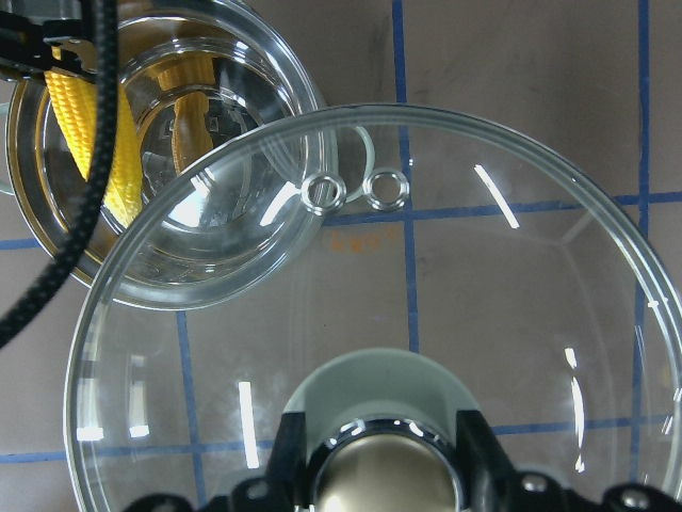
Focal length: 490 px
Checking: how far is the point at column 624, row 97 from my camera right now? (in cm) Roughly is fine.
Approx. 48 centimeters
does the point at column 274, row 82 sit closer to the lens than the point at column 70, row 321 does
Yep
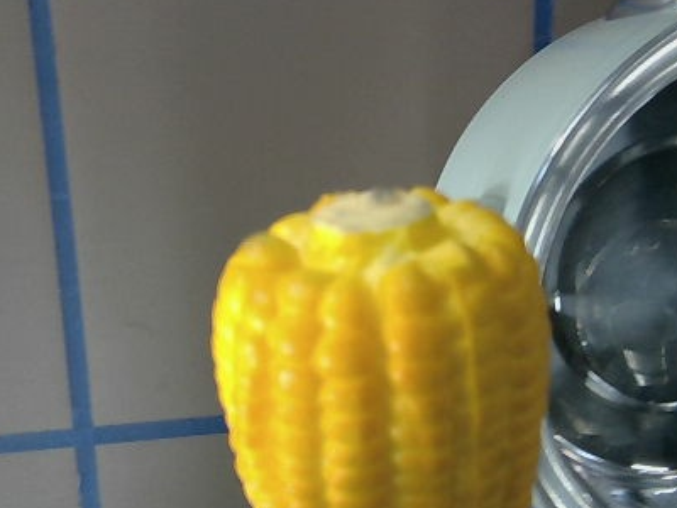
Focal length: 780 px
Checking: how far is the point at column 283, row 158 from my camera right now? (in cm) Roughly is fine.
Approx. 39 centimeters
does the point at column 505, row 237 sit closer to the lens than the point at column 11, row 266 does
Yep
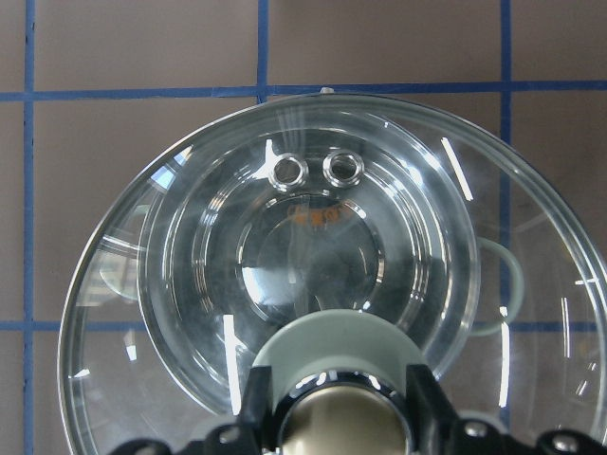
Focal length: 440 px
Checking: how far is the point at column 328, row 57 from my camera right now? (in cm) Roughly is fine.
Approx. 44 centimeters
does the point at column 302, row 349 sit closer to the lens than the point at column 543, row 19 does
Yep
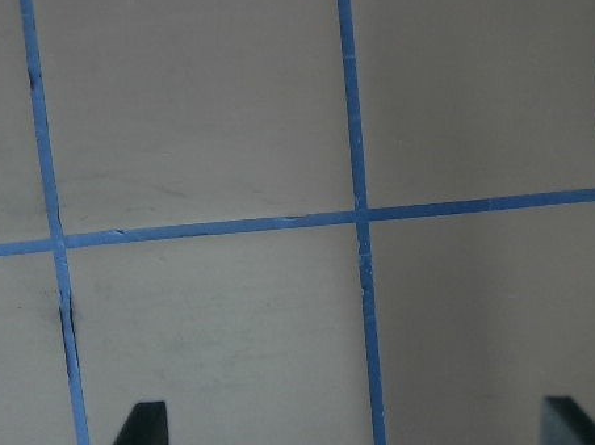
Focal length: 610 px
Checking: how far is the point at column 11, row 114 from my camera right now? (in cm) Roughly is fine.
Approx. 47 centimeters
